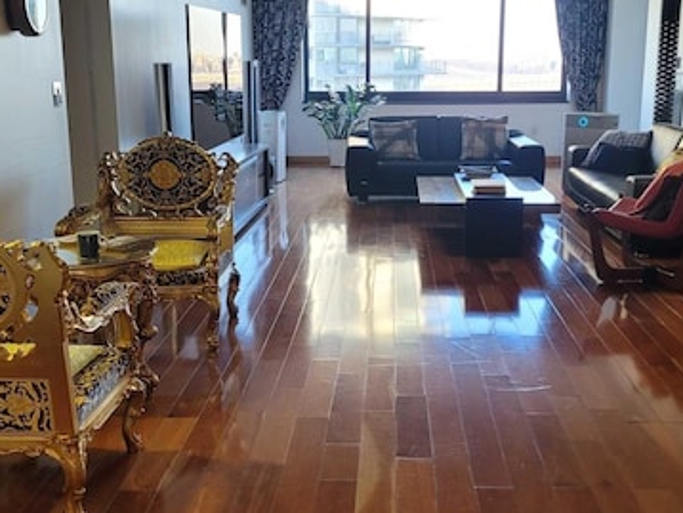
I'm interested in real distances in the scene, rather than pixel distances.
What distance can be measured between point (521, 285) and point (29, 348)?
3.43m

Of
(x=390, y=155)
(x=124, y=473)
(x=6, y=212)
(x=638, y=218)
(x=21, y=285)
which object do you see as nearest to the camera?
(x=21, y=285)

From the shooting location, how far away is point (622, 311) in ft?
15.7

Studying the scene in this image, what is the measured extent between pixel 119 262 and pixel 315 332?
1.38m

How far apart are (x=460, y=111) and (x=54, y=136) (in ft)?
23.5

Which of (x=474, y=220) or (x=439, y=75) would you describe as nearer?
(x=474, y=220)

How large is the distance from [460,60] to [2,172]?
25.8 ft

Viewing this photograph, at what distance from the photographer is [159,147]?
4518mm

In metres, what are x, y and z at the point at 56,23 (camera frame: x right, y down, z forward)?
(-1.42, -1.16, 4.45)

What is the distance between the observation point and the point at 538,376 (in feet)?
12.4

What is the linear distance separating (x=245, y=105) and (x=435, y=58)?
3.47m

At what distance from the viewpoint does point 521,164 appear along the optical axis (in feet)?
27.1

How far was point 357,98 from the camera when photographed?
10697 mm

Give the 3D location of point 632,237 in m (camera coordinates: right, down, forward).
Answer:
(1.82, -0.12, 5.46)

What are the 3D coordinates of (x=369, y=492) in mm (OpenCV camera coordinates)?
(89, 752, 2806)

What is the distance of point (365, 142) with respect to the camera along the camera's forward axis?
28.2 feet

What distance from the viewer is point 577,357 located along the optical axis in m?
4.04

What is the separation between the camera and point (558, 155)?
36.1ft

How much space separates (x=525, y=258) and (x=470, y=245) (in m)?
0.39

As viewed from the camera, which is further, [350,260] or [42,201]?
[350,260]

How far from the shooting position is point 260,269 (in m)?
5.77

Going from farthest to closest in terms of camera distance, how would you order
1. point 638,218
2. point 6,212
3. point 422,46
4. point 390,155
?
point 422,46 > point 390,155 > point 638,218 > point 6,212

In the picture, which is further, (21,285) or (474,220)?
(474,220)
